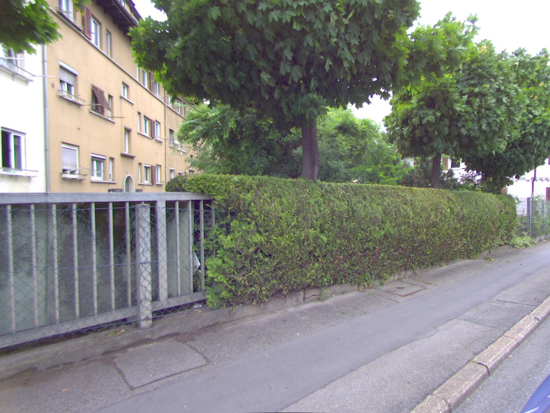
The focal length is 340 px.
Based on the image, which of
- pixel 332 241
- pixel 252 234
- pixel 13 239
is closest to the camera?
pixel 13 239

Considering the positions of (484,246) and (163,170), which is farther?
(163,170)

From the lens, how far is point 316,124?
15.7 feet

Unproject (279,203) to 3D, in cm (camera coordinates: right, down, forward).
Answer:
(6, -3, 403)

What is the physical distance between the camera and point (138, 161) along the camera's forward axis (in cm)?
2068

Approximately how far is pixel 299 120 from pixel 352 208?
1428 millimetres

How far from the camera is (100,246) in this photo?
10.3ft

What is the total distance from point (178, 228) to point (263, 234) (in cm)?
91

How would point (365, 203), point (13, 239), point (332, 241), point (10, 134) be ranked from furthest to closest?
point (10, 134), point (365, 203), point (332, 241), point (13, 239)

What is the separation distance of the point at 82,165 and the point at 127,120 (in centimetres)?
523

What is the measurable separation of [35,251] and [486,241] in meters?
9.48

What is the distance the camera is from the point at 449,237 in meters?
6.98

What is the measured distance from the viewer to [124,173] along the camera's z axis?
61.4 ft

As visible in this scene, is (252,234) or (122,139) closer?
(252,234)

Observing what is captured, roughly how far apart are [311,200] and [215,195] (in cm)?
134

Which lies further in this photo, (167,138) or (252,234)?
(167,138)

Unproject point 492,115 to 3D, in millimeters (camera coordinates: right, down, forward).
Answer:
(4364, -1753, 6661)

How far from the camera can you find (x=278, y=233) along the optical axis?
3.98 m

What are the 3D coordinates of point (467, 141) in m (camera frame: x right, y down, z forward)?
(4.14, -1.34, 7.15)

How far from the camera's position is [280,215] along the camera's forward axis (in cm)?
399

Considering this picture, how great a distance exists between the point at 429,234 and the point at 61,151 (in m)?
13.1

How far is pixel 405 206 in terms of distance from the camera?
5824mm

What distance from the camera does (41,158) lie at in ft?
39.3
